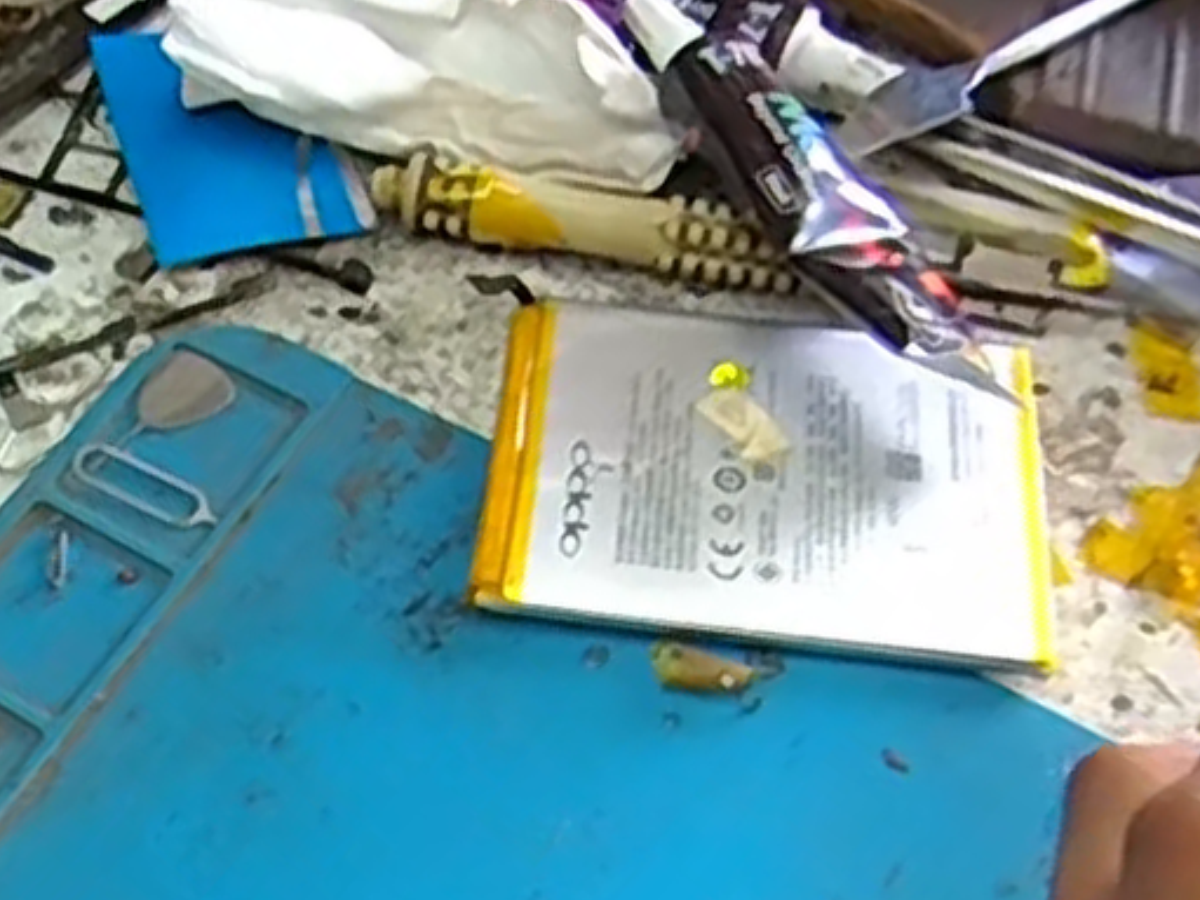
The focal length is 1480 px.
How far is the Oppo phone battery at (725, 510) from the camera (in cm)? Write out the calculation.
Endpoints: (488, 462), (1048, 525)
Real size: about 9.0 cm
Size in the image = sqrt((1048 - 488)^2 + (525 - 462)^2) = 564 px
Distance from the camera = focal length * real size / size in the image = 1480 * 9.0 / 564 = 23.6 cm
